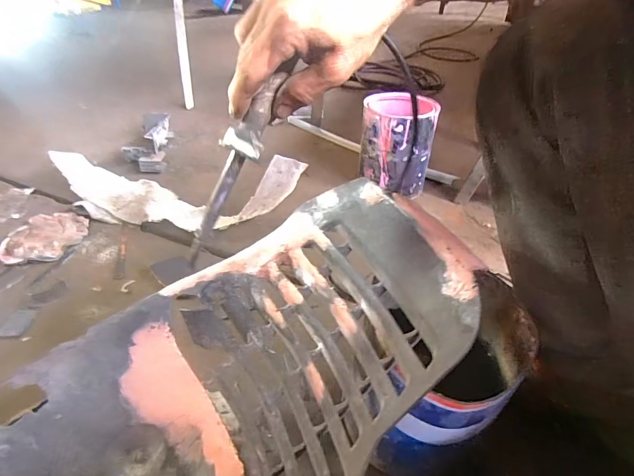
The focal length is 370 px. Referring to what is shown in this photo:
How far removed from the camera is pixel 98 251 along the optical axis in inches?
28.43

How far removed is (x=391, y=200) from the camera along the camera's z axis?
0.33m

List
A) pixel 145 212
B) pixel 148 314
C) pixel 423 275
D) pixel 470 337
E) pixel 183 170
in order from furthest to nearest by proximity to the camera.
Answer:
pixel 183 170
pixel 145 212
pixel 148 314
pixel 423 275
pixel 470 337

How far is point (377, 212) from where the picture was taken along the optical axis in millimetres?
342

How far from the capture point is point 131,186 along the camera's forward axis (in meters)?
0.89

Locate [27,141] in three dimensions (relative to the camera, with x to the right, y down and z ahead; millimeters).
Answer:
(-790, -263, 1008)

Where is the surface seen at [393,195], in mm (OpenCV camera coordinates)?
(70, -39, 333)

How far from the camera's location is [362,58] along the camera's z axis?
26.7 cm

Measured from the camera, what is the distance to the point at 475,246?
0.75 metres

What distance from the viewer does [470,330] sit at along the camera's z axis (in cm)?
24.6

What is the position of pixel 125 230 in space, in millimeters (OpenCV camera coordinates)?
(-403, -17, 777)

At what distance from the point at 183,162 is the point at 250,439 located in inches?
32.22

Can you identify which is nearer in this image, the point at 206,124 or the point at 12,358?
the point at 12,358

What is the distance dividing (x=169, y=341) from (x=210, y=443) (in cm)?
11.2

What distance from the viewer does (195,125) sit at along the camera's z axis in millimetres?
1192

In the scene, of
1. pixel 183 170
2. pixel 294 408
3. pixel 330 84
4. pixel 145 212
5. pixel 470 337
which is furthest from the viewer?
pixel 183 170

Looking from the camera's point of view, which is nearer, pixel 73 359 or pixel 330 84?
pixel 330 84

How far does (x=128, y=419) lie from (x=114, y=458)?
43 mm

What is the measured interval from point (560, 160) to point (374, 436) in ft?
0.84

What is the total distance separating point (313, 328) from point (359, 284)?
66 mm

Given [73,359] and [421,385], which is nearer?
[421,385]

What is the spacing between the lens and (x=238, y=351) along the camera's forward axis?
39.5cm

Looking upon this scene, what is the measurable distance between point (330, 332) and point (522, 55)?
28.3 centimetres
